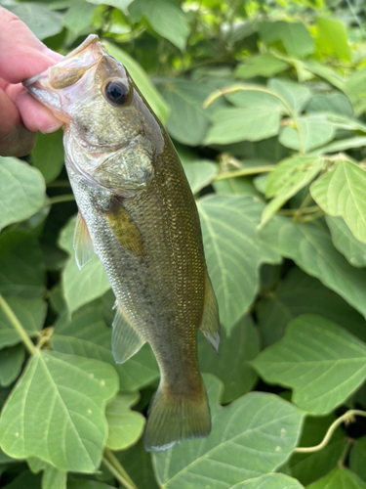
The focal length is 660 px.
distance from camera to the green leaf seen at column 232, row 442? 17.7in
